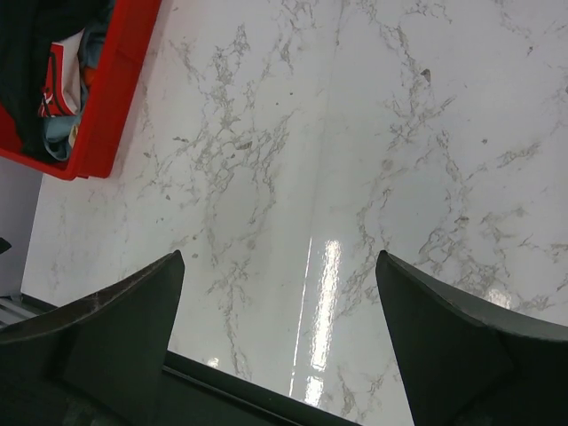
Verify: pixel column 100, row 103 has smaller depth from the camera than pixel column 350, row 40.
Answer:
No
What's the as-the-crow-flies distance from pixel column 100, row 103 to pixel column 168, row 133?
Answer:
110 millimeters
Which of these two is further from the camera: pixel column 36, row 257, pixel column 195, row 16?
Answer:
Pixel column 36, row 257
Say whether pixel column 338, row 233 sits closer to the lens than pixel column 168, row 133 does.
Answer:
Yes
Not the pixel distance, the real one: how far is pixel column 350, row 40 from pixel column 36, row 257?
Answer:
675 millimeters
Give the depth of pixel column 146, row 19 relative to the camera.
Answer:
568 millimeters
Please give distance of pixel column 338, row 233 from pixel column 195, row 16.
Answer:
422 millimeters
